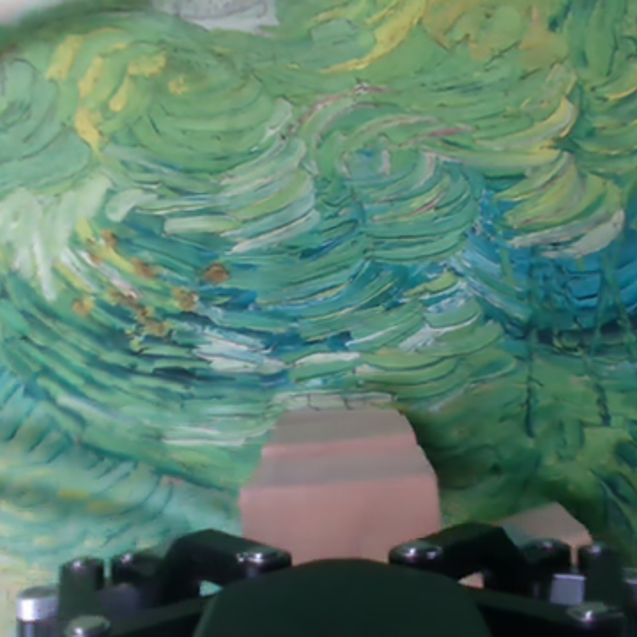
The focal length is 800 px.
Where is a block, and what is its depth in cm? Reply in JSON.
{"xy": [338, 498], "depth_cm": 24.0}
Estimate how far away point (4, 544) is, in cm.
41.1
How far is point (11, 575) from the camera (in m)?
0.412
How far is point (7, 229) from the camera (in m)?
0.411
